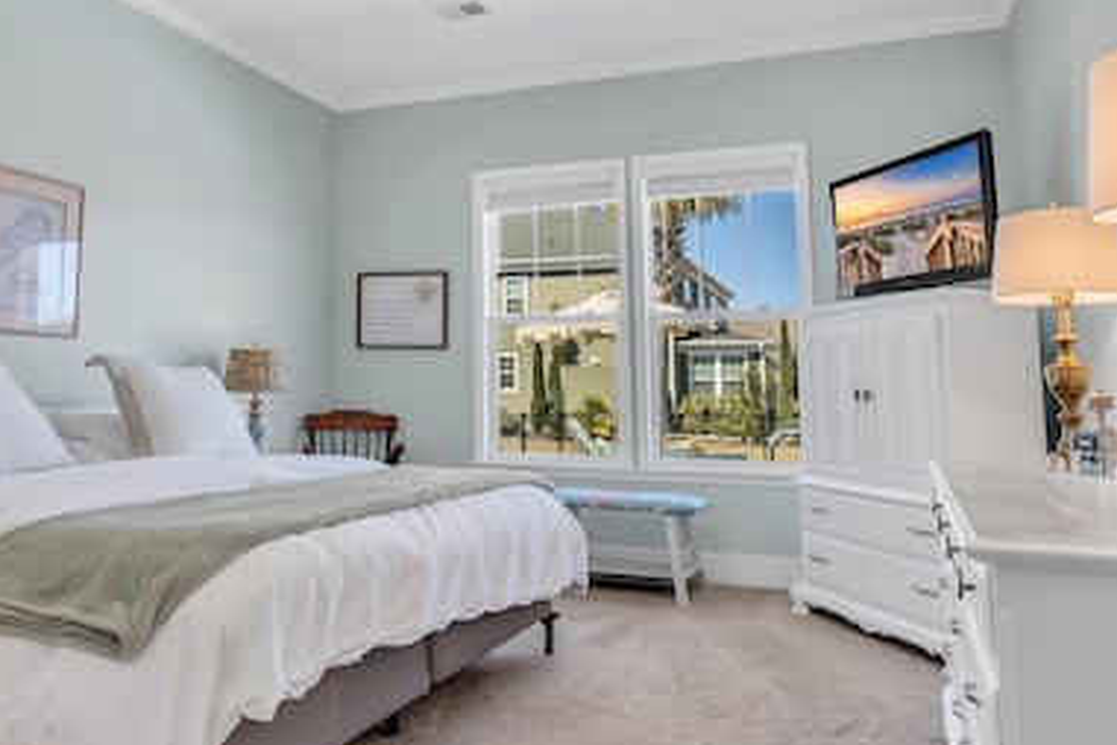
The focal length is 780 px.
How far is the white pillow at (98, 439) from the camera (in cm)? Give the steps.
Edge pixels: (48, 415), (137, 455)
Real size ≈ 39.6 cm
Size in the image = √((137 − 48)² + (455 − 415)²) = 98 px
Distance = focal length × real size ÷ size in the image = 780 × 39.6 ÷ 98 = 315.2 cm
